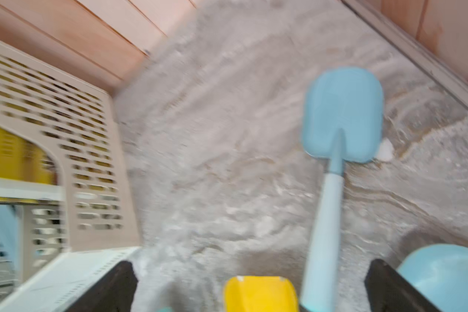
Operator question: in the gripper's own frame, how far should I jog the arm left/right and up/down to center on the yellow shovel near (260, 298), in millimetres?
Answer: right: 5, down: 137
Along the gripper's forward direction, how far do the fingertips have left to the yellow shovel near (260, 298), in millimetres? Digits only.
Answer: 77
